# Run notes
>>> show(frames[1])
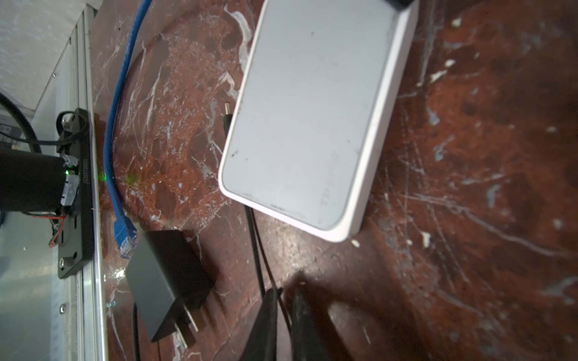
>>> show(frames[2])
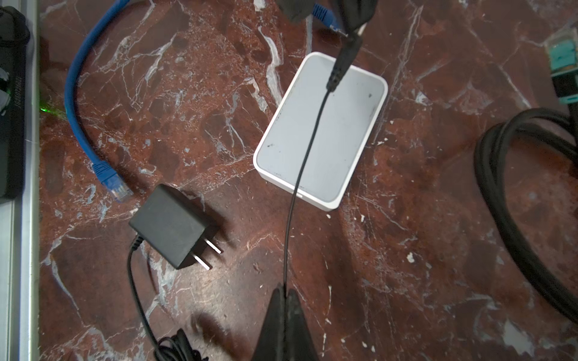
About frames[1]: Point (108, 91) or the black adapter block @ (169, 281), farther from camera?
Point (108, 91) is further.

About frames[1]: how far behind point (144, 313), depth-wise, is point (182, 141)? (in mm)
Approximately 48 millimeters.

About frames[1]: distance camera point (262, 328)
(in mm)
68 millimeters or so.

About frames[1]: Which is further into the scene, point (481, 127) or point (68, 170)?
I think point (68, 170).

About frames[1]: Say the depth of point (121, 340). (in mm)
Looks like 172 millimeters.

